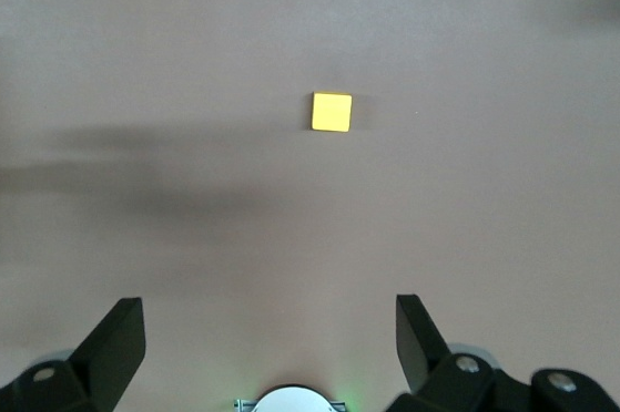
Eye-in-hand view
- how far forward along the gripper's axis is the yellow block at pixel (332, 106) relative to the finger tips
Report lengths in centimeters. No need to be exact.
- 42 cm
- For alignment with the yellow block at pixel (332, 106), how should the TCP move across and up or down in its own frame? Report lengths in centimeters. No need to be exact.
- 6 cm to the right, then 7 cm up
